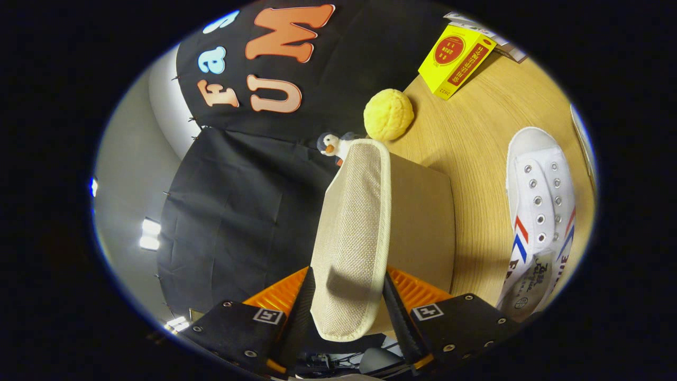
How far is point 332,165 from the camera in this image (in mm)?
1082

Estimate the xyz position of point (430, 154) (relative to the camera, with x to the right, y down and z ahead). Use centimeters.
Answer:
(17.3, -9.9, 31.2)

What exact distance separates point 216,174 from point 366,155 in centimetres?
115.4

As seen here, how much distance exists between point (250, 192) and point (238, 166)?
232mm

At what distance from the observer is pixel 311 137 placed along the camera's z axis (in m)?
1.014

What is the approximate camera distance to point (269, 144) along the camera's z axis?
3.371 feet

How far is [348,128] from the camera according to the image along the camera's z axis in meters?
0.870

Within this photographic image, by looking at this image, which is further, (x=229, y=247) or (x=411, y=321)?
(x=229, y=247)

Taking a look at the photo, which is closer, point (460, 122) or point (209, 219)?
point (460, 122)

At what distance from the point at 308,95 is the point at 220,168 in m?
0.781

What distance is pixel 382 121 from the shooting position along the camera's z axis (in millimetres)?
387

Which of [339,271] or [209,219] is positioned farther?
[209,219]

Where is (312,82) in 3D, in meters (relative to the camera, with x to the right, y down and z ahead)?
(-0.141, -0.564, 0.581)

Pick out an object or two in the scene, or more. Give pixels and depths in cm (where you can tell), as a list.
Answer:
- yellow bumpy ball (388,113): 36.6 cm
- yellow carton (456,60)
- wooden table (476,137): 19.9 cm
- small penguin toy (331,144): 61.8 cm

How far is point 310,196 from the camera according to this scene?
1.046m

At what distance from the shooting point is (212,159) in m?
0.924

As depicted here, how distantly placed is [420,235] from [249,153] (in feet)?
3.838

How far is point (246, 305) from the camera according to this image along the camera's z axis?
0.066m
